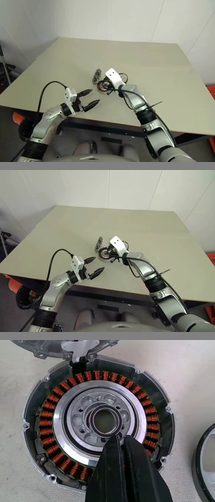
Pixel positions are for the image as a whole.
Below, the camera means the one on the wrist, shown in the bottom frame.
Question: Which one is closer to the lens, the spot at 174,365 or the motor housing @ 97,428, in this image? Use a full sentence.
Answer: Looking at the spot at 174,365 and the motor housing @ 97,428, the camera sits closer to the motor housing @ 97,428.

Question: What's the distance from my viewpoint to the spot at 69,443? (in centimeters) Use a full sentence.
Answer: The spot at 69,443 appears at a camera distance of 10.9 cm.

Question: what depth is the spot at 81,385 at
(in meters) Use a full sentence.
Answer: The depth of the spot at 81,385 is 0.126 m.

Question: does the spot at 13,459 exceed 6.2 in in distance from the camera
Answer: No

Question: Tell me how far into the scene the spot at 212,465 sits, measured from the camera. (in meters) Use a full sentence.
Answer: The estimated depth of the spot at 212,465 from the camera is 0.139 m.

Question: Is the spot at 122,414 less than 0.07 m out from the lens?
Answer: No

